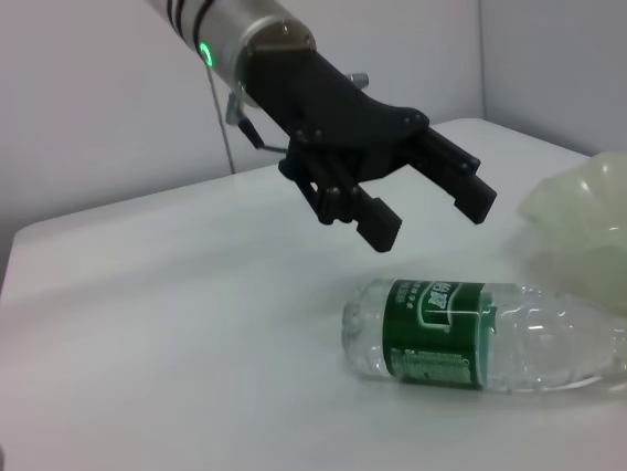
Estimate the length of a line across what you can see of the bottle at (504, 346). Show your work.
Physical size ~ 6.0 cm
Edges: (502, 391), (507, 285)
Size in pixels = sqrt((507 - 502)**2 + (391 - 285)**2) = 106 px
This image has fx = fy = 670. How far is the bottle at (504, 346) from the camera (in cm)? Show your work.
Distance from the camera = focal length * physical size / size in pixels = 670 * 6.0 / 106 = 37.9 cm
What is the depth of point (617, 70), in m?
0.655
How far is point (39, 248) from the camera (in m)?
0.707
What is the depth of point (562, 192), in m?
0.527
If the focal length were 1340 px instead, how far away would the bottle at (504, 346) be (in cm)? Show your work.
Distance from the camera = focal length * physical size / size in pixels = 1340 * 6.0 / 106 = 75.8 cm
